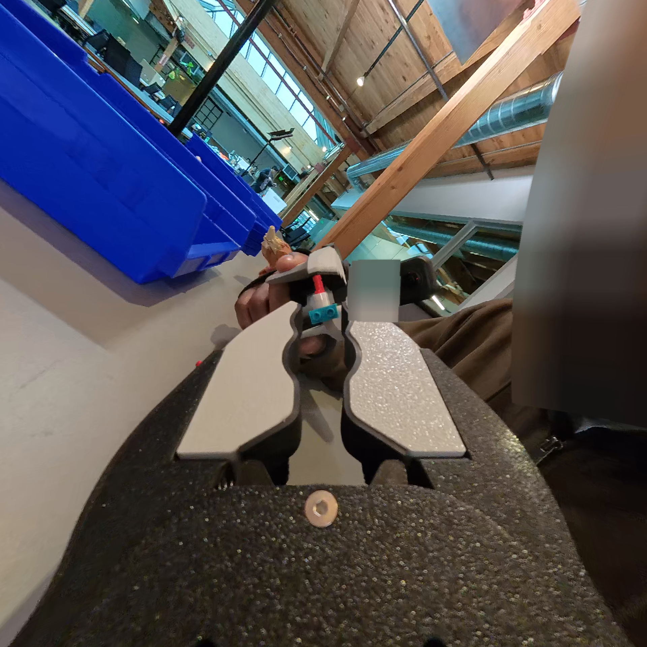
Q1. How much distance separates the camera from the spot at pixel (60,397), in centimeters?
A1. roughly 13.1 cm

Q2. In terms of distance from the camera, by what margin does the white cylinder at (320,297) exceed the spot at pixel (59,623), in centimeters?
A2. roughly 11.5 cm

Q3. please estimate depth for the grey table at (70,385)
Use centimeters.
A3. roughly 13.9 cm

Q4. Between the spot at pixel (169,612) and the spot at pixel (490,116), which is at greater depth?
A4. the spot at pixel (490,116)

